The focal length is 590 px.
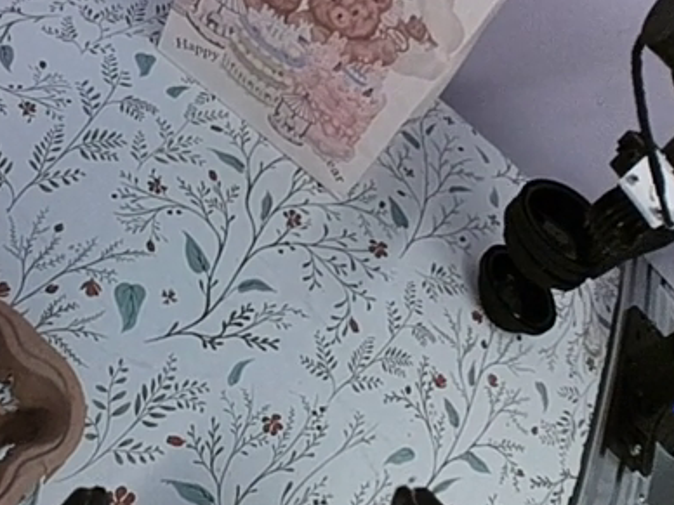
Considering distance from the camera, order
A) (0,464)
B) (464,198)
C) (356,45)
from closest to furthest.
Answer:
1. (0,464)
2. (356,45)
3. (464,198)

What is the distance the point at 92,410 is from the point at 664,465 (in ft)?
1.742

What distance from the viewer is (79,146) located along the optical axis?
0.383 metres

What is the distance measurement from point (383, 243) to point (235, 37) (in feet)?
0.666

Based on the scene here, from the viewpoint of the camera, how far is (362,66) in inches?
15.96

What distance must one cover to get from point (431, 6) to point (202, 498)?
329mm

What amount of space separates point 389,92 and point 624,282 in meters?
0.422

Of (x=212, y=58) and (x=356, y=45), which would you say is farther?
(x=212, y=58)

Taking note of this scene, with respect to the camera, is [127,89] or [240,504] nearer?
[240,504]

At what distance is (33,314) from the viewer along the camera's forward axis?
30.7 centimetres

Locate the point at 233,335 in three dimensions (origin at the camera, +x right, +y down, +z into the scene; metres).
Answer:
(-0.065, 0.053, 0.370)

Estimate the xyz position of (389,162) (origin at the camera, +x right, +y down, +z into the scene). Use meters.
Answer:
(0.050, -0.083, 0.547)

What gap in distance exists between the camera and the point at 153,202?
39.2cm

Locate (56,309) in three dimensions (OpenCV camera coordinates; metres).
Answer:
(-0.162, 0.035, 0.317)

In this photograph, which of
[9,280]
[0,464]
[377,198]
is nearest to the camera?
[0,464]

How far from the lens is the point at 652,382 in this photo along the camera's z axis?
0.519 m

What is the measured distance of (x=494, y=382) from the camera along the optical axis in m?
0.462

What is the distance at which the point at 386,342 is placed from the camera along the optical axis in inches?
16.87

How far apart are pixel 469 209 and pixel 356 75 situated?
0.214 m

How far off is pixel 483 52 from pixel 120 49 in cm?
41.6

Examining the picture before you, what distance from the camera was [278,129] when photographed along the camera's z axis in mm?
467

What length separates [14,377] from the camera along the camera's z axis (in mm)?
260

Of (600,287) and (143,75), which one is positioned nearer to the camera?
(143,75)
